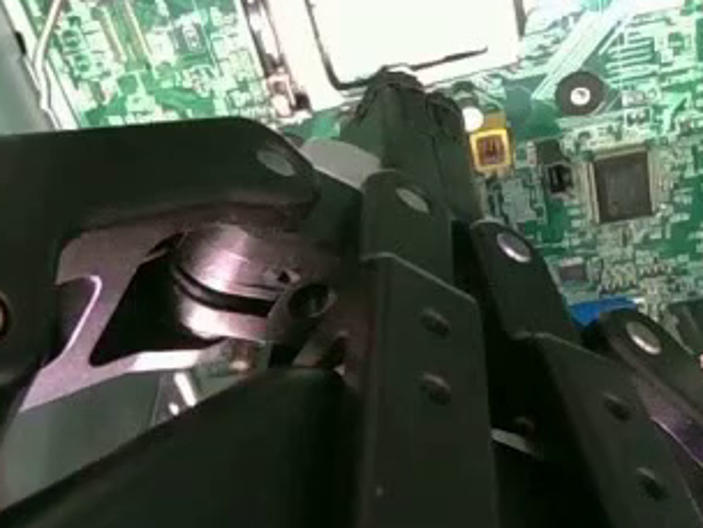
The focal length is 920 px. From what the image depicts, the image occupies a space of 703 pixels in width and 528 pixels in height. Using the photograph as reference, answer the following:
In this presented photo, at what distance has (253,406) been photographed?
3.26 inches

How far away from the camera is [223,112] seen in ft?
0.750

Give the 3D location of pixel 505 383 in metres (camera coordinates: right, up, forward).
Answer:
(0.017, -0.013, 0.105)

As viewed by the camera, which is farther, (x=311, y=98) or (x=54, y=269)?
(x=311, y=98)

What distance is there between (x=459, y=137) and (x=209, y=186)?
62mm

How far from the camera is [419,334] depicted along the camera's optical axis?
0.298 feet

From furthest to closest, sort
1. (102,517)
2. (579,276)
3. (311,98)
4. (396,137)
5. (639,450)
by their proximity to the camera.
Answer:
(579,276), (311,98), (396,137), (639,450), (102,517)

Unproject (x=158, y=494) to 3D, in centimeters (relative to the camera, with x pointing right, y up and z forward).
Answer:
(-1.5, -1.7, 7.0)

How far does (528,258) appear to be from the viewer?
0.127 metres

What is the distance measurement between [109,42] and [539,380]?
156mm

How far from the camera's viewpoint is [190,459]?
0.074 metres

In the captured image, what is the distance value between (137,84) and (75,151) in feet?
0.441

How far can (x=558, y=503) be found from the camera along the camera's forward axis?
88mm

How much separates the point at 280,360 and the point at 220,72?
127mm

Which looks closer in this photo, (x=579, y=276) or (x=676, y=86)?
(x=676, y=86)

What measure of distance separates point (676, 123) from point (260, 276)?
0.505ft

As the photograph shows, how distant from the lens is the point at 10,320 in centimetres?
7.4

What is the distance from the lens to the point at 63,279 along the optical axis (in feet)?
0.294

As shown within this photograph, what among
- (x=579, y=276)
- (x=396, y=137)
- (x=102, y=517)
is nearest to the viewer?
(x=102, y=517)

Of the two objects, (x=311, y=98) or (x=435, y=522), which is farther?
(x=311, y=98)

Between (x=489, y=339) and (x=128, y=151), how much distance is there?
4.7cm

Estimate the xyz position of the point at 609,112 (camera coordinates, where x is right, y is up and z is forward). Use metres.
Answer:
(0.065, 0.038, 0.228)

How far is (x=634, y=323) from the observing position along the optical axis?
125mm
